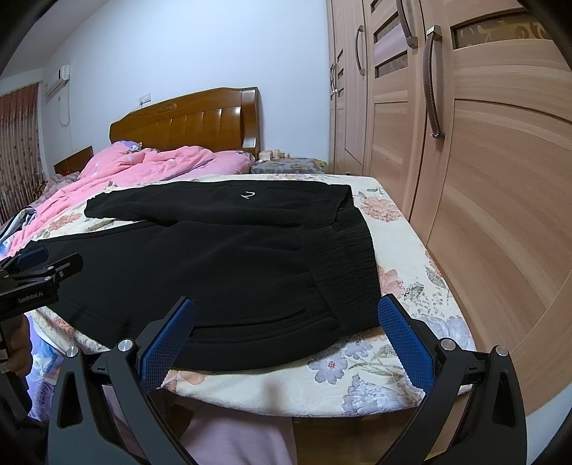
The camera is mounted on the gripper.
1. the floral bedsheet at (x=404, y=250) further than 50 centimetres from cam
nope
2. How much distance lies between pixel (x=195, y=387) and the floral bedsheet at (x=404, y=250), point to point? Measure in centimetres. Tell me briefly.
The distance separating pixel (x=195, y=387) and the floral bedsheet at (x=404, y=250) is roughly 32.6 centimetres.
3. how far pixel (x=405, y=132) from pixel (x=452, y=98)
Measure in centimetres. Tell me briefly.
The estimated distance from pixel (x=452, y=98) to pixel (x=405, y=132) is 18.0 centimetres.
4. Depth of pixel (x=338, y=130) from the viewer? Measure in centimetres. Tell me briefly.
Pixel (x=338, y=130) sits 122.4 centimetres from the camera.
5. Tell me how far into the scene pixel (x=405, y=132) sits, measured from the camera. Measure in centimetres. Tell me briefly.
Pixel (x=405, y=132) has a depth from the camera of 37.5 centimetres.
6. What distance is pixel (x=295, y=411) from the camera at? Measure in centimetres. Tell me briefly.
From where the picture was taken, pixel (x=295, y=411) is about 13.8 centimetres away.
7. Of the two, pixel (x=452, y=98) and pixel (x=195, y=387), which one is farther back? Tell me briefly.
Ranking pixel (x=452, y=98) and pixel (x=195, y=387) by depth, the farther comes out as pixel (x=452, y=98).
